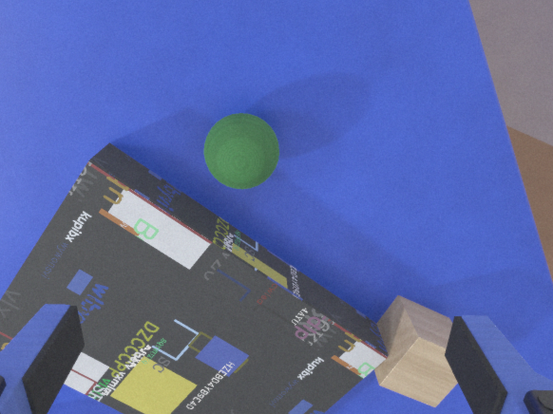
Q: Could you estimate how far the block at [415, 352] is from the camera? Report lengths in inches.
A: Approximately 11.0 in
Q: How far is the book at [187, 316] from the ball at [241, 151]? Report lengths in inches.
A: Approximately 4.6 in
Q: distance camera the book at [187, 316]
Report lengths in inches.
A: Approximately 10.9 in
